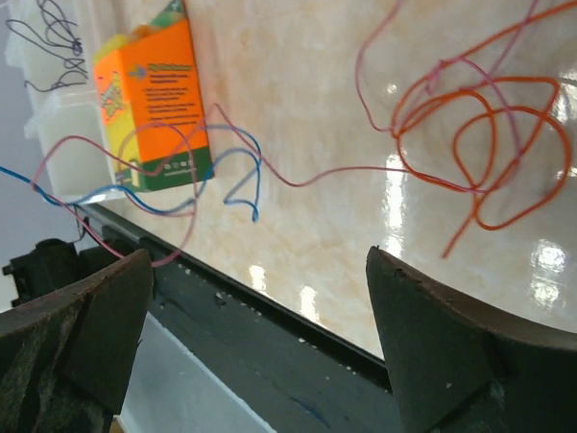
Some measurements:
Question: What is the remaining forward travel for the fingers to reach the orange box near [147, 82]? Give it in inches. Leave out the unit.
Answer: 7.4

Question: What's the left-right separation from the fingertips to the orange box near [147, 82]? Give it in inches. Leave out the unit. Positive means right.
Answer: -3.7

